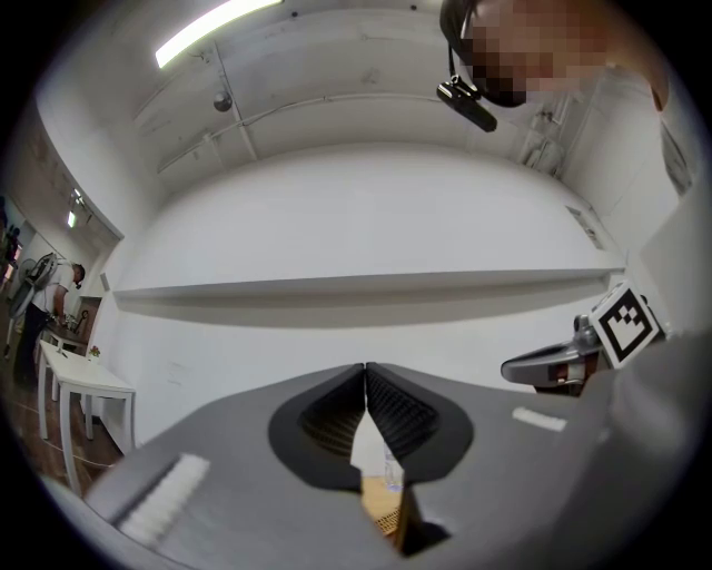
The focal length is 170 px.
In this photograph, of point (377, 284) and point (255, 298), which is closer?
point (377, 284)

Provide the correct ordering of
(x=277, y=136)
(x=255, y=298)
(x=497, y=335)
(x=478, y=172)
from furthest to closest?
1. (x=277, y=136)
2. (x=478, y=172)
3. (x=255, y=298)
4. (x=497, y=335)

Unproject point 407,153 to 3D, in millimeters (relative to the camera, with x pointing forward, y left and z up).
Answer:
(1201, -422, 1129)

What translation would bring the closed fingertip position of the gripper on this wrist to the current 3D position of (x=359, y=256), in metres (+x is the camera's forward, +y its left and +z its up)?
(0.541, 0.004, 0.160)

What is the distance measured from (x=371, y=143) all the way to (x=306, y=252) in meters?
1.47

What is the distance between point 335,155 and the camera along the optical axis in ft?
4.03

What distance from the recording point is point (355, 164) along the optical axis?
1098mm

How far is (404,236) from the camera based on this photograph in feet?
2.27

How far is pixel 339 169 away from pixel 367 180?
0.28m

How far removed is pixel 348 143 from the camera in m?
1.39

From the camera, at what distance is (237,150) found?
50.58 inches

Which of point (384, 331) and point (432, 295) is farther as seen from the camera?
point (432, 295)

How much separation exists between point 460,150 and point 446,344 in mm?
1872

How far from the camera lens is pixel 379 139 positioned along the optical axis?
4.449 ft

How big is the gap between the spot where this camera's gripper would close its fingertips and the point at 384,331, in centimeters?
58.1

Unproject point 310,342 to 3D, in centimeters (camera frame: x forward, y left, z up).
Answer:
(65.9, 19.8, -24.4)

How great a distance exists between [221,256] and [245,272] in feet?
0.77

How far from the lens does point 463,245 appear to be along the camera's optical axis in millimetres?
656

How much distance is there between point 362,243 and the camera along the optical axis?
0.69 m

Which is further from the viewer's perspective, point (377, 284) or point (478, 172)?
point (478, 172)

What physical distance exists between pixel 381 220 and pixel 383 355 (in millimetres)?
588

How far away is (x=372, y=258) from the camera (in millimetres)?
642

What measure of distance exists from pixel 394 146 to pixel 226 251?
5.320 feet

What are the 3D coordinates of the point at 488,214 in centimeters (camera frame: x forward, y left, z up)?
(76.5, -73.3, 39.2)

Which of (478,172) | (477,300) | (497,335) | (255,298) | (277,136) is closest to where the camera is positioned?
(497,335)

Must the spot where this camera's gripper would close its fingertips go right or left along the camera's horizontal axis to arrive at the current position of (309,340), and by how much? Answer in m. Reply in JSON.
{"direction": "left", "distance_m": 0.212}

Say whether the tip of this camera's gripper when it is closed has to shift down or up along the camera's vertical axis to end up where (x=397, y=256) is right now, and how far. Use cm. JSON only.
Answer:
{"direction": "up", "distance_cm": 16.0}
